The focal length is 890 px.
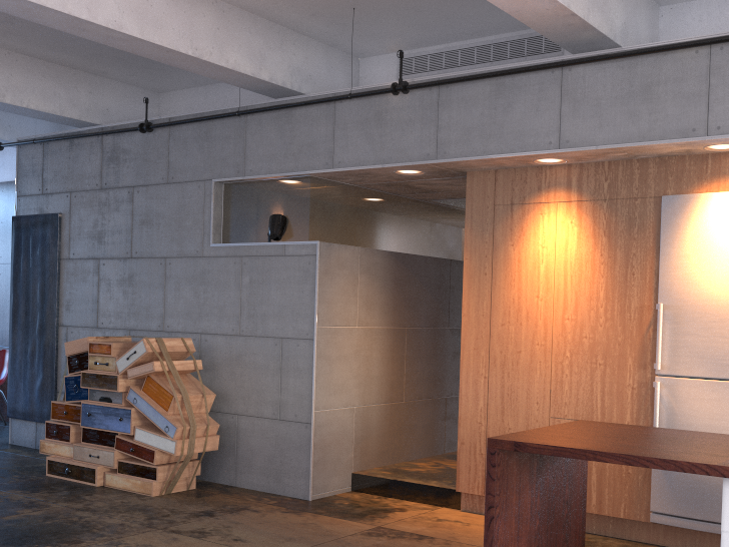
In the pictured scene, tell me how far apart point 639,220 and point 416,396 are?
312 cm

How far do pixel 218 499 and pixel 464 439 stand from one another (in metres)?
2.07

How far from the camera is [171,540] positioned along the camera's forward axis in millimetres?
5908

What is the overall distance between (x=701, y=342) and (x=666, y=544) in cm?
145

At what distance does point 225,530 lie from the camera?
621 centimetres

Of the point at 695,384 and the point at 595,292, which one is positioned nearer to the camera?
the point at 695,384

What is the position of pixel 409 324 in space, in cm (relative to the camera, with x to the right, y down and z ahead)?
(42, 48, 841)

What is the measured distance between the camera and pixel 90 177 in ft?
30.3

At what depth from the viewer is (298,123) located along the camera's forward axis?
7.56 m

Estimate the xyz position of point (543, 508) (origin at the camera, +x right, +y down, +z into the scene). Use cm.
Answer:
(97, 128, 471)

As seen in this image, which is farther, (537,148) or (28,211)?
(28,211)

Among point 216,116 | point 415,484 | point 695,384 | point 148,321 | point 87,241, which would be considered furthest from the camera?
point 87,241

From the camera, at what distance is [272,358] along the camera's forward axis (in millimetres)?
7598

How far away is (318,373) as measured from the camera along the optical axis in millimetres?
7358

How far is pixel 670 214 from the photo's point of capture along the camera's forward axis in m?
6.03

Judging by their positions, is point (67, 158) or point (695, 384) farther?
point (67, 158)

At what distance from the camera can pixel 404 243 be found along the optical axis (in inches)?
342

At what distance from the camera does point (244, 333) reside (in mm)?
7815

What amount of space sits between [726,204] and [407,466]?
378 cm

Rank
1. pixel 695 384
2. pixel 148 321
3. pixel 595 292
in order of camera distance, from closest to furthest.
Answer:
pixel 695 384
pixel 595 292
pixel 148 321

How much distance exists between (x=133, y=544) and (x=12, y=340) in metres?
4.83

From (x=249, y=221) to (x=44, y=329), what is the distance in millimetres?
3006

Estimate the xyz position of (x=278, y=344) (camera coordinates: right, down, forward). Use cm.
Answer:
(-73, 60, 756)
